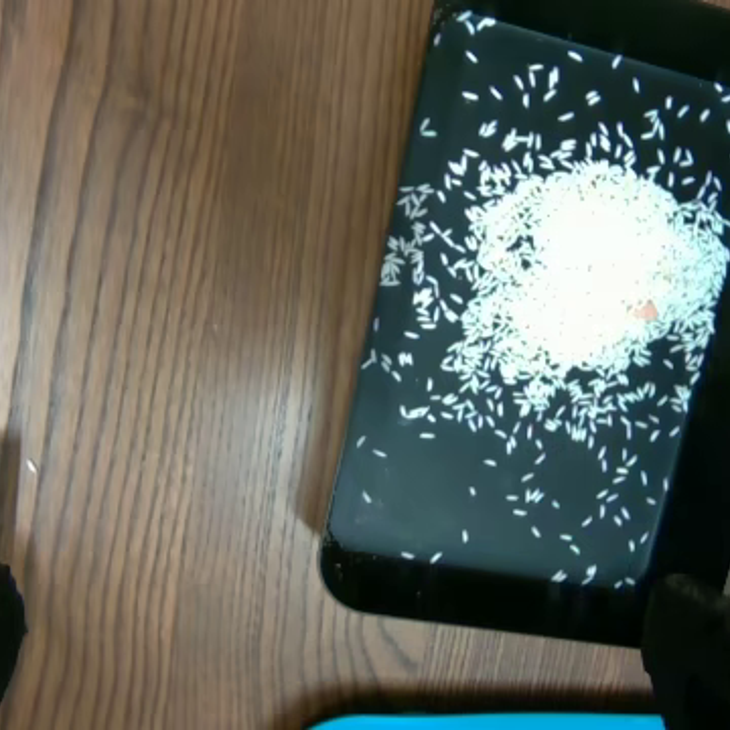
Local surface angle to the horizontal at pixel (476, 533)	1 degree
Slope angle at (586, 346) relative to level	0 degrees
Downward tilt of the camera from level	77 degrees
